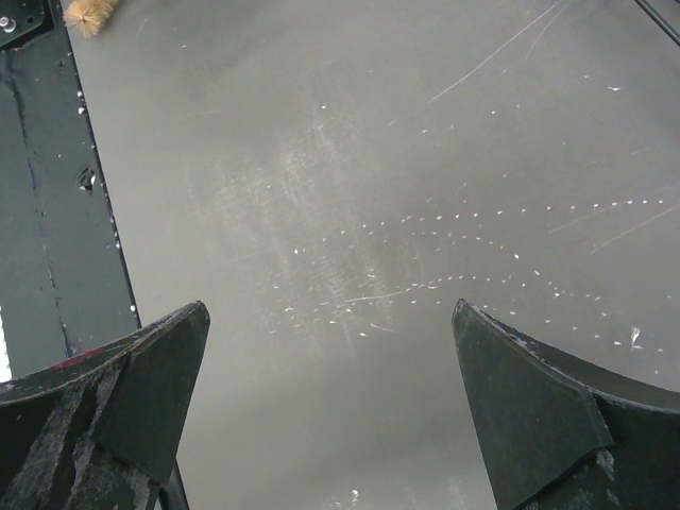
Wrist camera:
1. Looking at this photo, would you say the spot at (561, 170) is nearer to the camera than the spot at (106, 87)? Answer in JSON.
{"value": true}
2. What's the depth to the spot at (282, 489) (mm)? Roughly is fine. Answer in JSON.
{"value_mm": 273}
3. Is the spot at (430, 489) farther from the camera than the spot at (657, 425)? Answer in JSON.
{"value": true}
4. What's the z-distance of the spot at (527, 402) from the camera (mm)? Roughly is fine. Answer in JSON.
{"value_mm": 93}
